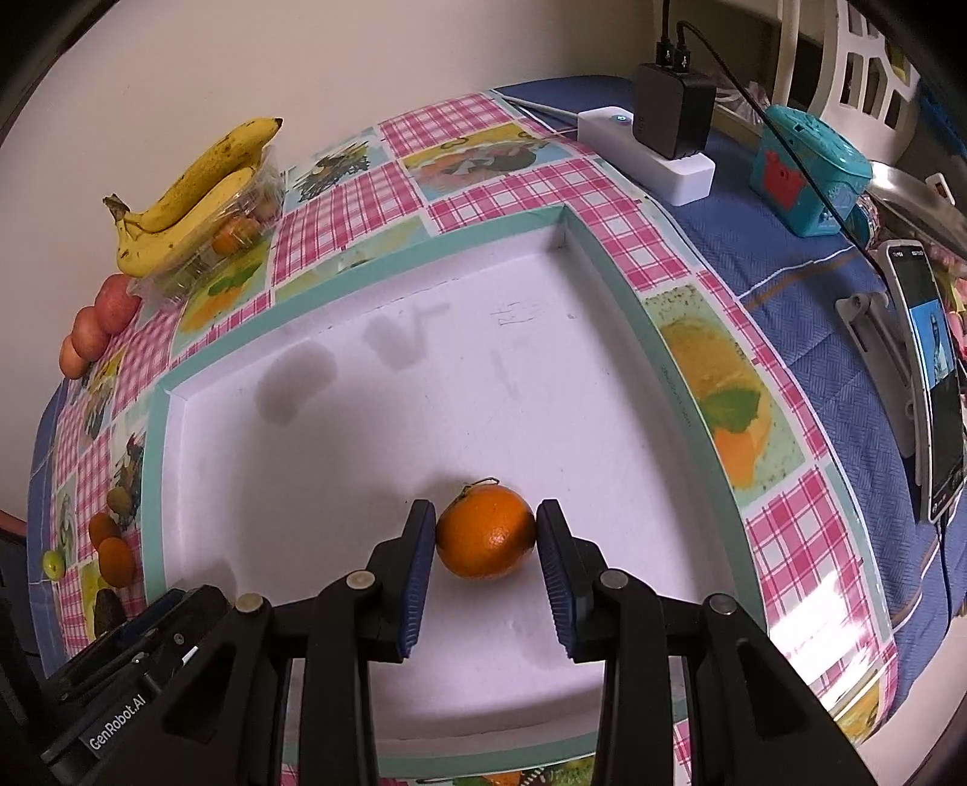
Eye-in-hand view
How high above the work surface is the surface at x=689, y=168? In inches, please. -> Its height is 1 inch.
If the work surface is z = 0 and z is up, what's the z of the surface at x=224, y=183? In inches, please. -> It's 3 inches up.
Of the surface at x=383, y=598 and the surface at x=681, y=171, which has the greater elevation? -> It's the surface at x=383, y=598.
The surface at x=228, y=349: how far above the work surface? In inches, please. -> Its height is 1 inch.
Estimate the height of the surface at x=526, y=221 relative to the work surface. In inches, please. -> It's 1 inch up.
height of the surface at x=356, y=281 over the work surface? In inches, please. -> Its height is 1 inch.
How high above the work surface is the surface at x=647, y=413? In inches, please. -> Its height is 0 inches.
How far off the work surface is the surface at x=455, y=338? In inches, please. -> It's 0 inches up.
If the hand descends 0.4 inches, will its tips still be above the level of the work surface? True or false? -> true
